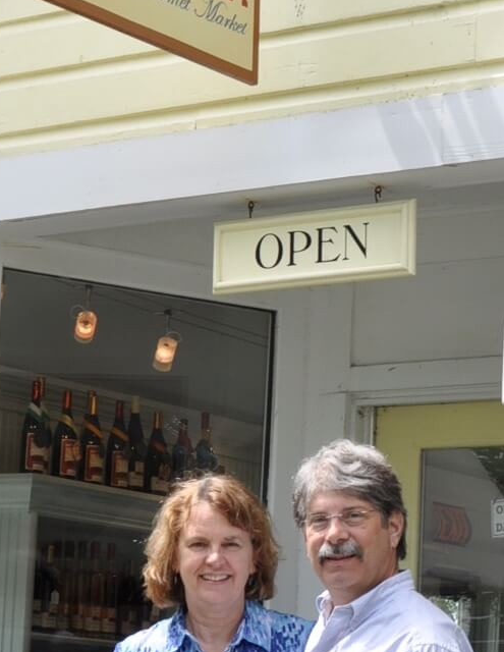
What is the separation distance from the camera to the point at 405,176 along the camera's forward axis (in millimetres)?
4689

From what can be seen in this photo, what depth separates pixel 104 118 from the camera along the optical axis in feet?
17.3

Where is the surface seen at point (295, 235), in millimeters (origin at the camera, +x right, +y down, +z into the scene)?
(121, -249, 4830)

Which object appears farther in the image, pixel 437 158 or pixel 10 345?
pixel 10 345

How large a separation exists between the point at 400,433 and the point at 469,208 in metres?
0.82

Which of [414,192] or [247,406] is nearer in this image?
[414,192]

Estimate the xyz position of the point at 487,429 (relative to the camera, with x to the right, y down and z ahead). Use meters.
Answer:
(0.79, 0.34, 5.80)

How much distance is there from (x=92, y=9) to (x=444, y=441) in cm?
217

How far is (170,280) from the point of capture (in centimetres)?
600

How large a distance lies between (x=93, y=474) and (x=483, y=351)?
4.97 ft

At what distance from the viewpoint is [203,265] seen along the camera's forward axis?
603cm

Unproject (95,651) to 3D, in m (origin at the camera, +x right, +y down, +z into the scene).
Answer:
(-0.55, 1.15, 6.15)

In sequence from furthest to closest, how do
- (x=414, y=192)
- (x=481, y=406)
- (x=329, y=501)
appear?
(x=481, y=406) > (x=414, y=192) > (x=329, y=501)

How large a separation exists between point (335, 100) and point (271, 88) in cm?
22

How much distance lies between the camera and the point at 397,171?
465 cm

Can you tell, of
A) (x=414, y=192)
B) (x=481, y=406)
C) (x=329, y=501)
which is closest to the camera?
(x=329, y=501)

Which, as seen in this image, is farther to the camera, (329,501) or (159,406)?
(159,406)

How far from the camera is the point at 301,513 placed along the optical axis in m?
4.07

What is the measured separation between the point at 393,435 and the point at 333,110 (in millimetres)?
1550

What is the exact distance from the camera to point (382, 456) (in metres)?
4.10

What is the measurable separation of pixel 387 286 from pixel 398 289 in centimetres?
5

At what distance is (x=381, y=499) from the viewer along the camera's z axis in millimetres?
3996

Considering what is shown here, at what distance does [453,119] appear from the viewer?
4587mm
